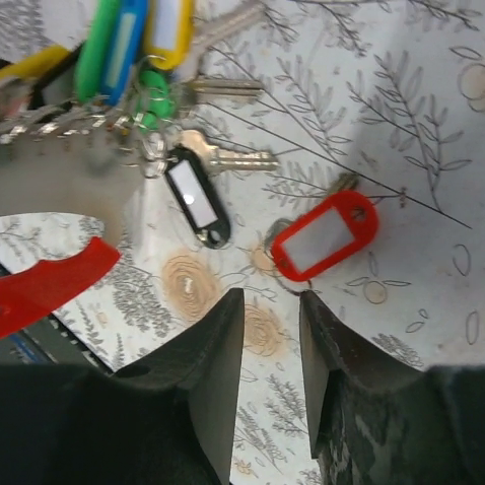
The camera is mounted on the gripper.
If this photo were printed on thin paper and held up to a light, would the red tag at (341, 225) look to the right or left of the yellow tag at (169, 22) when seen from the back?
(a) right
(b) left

(b) left

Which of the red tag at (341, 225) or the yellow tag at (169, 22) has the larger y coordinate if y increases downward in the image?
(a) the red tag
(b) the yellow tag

(a) the red tag

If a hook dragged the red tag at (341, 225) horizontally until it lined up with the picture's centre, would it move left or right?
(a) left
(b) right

(a) left

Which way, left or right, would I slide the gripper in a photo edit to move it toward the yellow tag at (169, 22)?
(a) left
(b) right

(a) left

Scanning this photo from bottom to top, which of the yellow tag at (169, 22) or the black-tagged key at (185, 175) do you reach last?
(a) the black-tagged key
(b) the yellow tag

(b) the yellow tag

